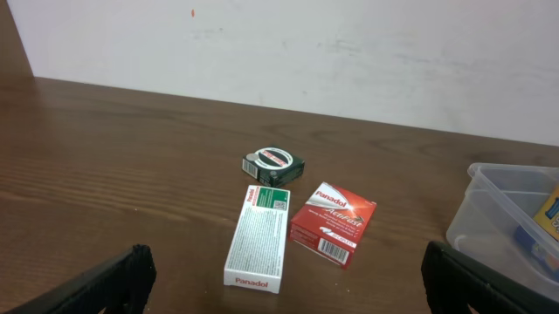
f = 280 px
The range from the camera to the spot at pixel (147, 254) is 92 millimeters.
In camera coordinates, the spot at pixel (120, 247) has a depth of 276 millimeters.
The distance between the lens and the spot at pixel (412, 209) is 379 millimeters.
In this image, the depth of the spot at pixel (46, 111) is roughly 484 millimeters.
